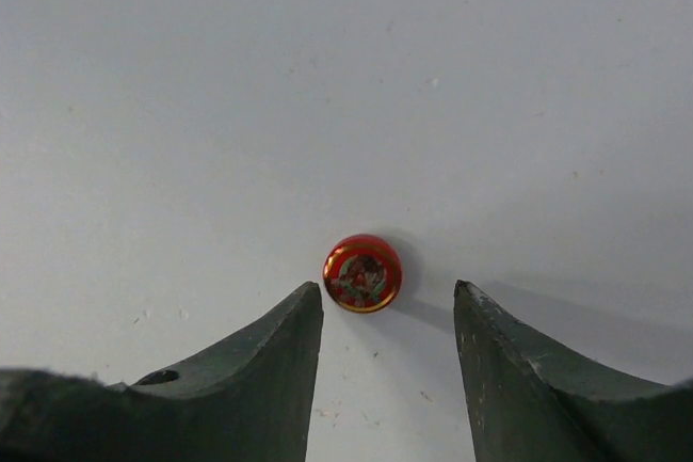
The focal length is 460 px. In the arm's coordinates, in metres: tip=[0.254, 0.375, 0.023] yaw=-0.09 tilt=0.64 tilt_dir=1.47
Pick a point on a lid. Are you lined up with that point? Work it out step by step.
Lid: at (360, 271)
Where the gripper would land if it went straight down: (387, 290)
Gap right in the image ≈ -0.008 m
Gap up in the image ≈ 0.006 m
Image right, in the arm's axes = (cos(yaw), sin(yaw)) = (cos(-0.09), sin(-0.09)) = (0.996, -0.090)
Image up, in the arm's axes = (-sin(yaw), cos(yaw)) = (0.090, 0.996)
Move = gap right * image right + gap up * image up = -0.008 * (0.996, -0.090) + 0.006 * (0.090, 0.996) = (-0.007, 0.007) m
Goal = tip + move = (0.254, 0.375) + (-0.007, 0.007) = (0.247, 0.382) m
Length of the move = sqrt((-0.007)^2 + 0.007^2) = 0.010 m
Lined up (within 0.02 m)? 0.010 < 0.02, so yes
